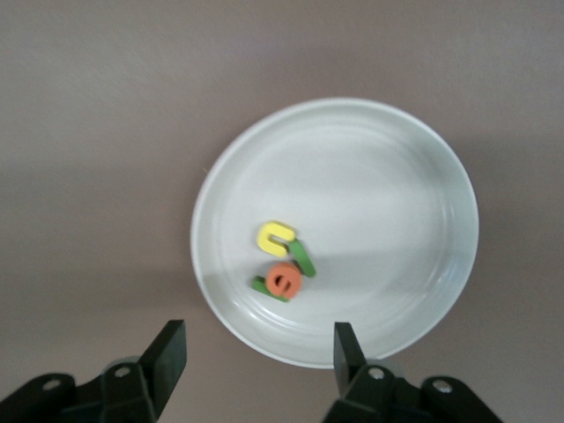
1. What's the z-distance of the spot at (397, 159) from the camera, in cm?
23.7
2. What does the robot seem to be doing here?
Possibly picking up or placing small colorful pieces
3. distance from camera to the spot at (361, 27), in cm?
22.2
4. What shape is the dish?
The dish is round.
5. The spot at (122, 47) is how far from the camera, in cm?
22.4
6. What is the distance between the camera and the thin green bar at (301, 258), in cm?
25.6
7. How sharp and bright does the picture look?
Slightly soft and dimly lit
